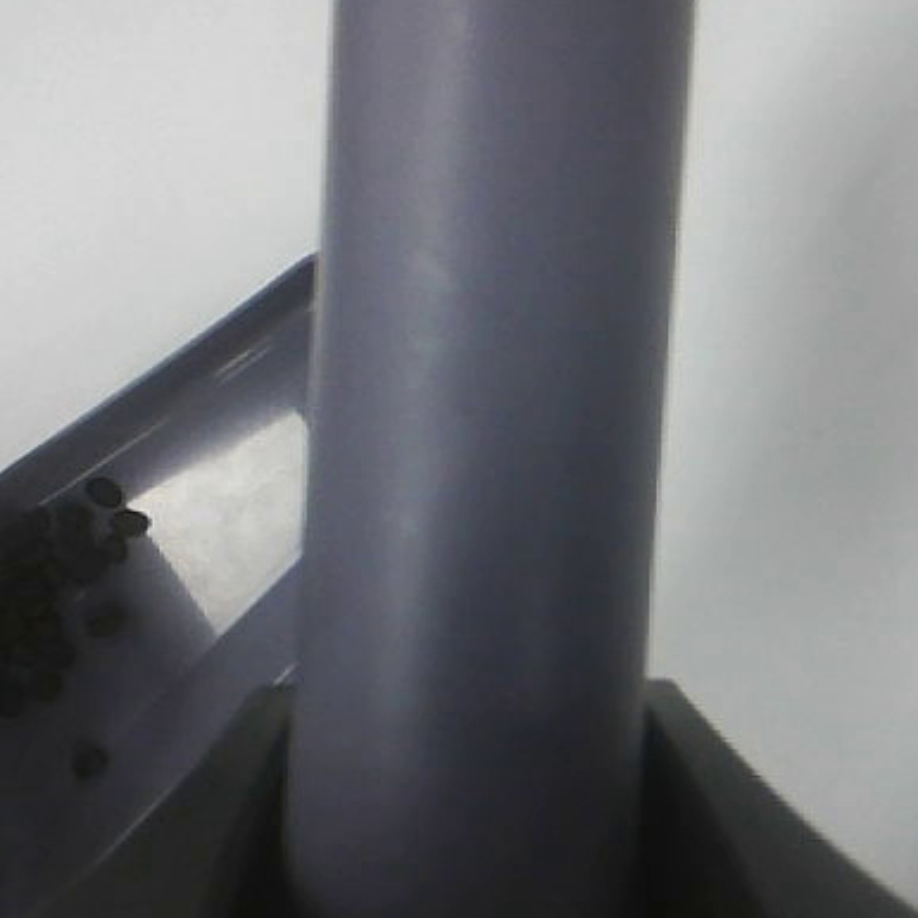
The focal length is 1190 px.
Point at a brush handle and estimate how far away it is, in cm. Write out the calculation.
Location: (491, 410)
Edges: (310, 488), (654, 511)
Size in the image = √((654 - 310)² + (511 - 488)²) = 345 px
Actual size ≈ 2.9 cm
Depth = focal length · actual size / size in the image = 1190 · 2.9 / 345 = 10.0 cm
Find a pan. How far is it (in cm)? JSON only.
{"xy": [193, 410], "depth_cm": 37.1}
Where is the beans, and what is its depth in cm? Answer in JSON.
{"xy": [15, 624], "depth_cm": 36.4}
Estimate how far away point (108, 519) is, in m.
0.368
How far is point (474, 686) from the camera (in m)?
0.093
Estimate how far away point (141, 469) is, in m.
0.370
